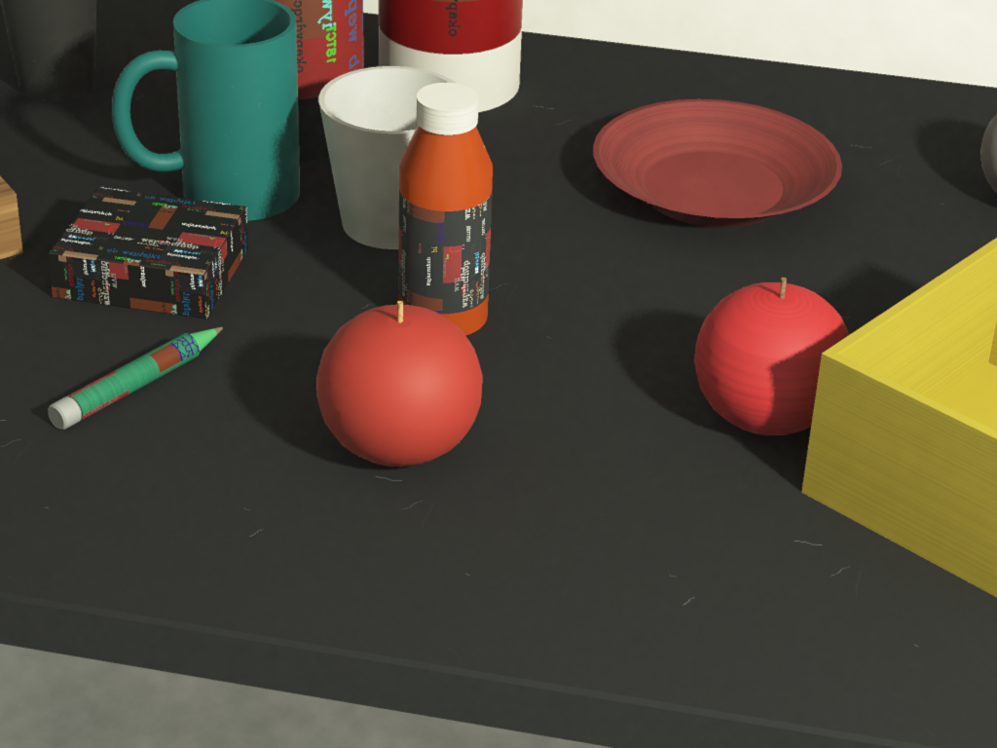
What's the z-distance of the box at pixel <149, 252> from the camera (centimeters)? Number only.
106.7

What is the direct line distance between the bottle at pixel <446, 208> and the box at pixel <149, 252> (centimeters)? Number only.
16.2

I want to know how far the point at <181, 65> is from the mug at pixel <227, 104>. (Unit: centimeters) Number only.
3.3

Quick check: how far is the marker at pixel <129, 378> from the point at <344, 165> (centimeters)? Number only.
18.0

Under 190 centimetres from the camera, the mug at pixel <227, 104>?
yes

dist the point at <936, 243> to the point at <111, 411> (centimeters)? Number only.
46.6

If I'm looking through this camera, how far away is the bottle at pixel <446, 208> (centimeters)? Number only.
101.7

